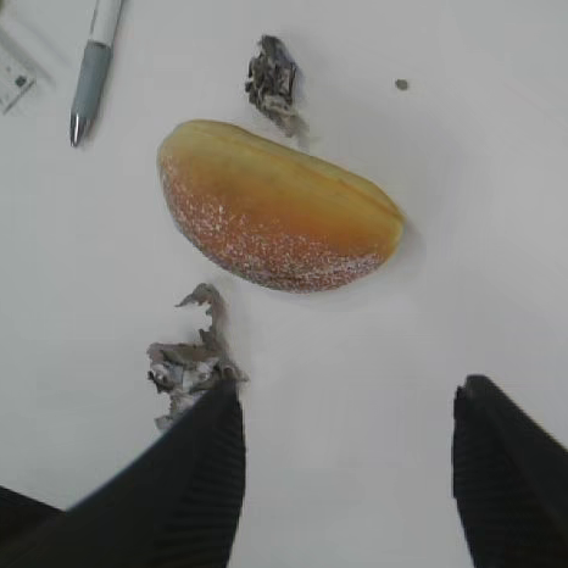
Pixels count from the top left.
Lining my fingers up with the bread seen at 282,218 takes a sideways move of 23 millimetres to the left.
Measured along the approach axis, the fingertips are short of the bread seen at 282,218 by 131 millimetres.
